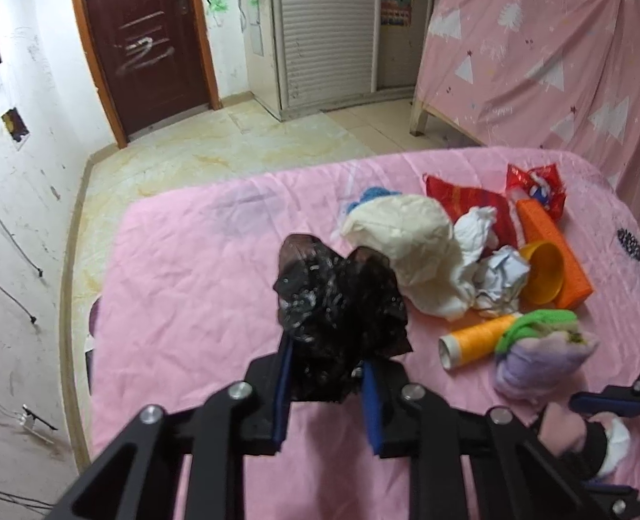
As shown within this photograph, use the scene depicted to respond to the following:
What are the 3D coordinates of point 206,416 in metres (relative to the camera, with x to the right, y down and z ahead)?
(-0.030, 0.040, 0.064)

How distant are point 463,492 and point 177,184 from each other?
1.70m

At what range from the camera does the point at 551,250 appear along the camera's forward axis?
0.14m

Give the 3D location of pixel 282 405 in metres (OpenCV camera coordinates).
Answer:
(-0.011, 0.041, 0.076)

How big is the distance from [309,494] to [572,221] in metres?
0.31

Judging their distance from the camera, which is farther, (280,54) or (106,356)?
(280,54)

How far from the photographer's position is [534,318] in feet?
0.37

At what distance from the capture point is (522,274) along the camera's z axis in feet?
0.44

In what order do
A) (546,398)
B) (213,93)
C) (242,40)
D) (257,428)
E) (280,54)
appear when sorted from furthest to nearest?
(213,93) → (242,40) → (280,54) → (546,398) → (257,428)

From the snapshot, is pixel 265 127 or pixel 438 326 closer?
pixel 438 326

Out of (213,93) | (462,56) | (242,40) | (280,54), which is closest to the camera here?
(462,56)

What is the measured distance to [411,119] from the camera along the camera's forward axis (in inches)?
65.06

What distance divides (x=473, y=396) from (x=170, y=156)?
6.534 ft

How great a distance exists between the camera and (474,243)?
14.5 cm

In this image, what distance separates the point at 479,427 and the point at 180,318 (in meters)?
0.16

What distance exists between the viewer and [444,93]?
1.32 metres

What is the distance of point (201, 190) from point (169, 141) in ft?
6.54

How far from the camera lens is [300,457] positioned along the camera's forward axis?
11.2 cm

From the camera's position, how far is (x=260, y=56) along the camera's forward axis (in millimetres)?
1590

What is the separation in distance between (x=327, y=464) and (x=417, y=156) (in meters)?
0.25

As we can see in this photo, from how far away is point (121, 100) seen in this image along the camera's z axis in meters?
1.58

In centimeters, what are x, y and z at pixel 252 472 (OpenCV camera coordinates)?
(-3.2, 9.8, 10.7)

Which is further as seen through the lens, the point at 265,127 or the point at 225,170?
the point at 265,127
